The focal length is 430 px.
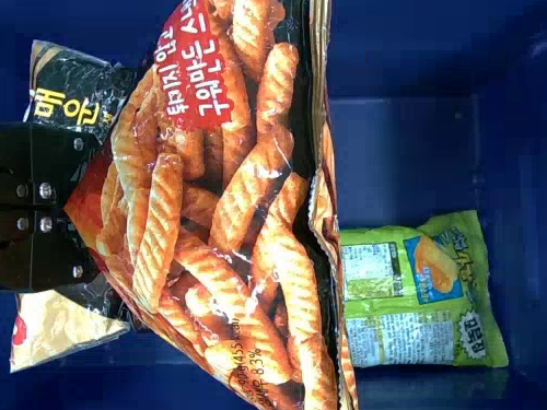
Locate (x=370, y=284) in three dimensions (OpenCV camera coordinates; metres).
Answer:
(0.052, 0.043, 0.231)

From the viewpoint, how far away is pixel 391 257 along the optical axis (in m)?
0.234

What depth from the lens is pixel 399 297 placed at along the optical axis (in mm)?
231

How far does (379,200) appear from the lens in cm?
26.1

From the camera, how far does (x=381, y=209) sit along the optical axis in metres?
0.261

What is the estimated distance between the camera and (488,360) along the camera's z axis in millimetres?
232

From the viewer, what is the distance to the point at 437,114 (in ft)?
0.867

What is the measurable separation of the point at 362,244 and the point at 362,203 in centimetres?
3.3

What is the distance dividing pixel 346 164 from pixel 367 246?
0.182 ft

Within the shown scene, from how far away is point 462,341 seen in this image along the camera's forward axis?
230mm

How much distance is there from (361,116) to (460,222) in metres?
0.086

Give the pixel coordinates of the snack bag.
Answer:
(229, 230)

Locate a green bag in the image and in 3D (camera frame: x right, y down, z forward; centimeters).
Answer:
[419, 295], at (7.8, 4.9, 23.1)

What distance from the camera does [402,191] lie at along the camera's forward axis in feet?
0.858

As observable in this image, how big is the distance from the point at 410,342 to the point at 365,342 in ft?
0.077

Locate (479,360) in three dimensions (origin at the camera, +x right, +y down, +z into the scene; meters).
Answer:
(0.110, 0.083, 0.231)

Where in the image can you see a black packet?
(76, 81)
